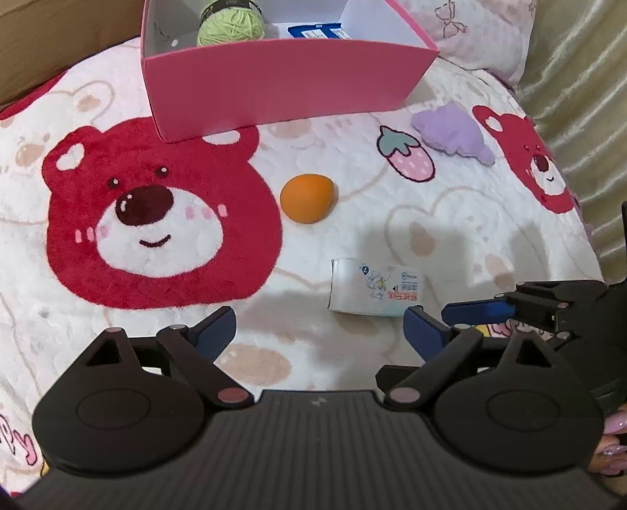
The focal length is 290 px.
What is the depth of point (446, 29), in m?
0.363
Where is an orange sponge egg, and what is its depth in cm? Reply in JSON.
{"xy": [308, 198], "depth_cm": 23.2}
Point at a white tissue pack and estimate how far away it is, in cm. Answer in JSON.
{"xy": [376, 290], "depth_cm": 22.7}
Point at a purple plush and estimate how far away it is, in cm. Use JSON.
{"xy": [451, 132], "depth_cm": 30.4}
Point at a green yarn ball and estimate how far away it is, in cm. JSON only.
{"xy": [229, 24], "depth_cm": 23.0}
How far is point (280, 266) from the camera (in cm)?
23.6
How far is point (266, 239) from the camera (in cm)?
24.1
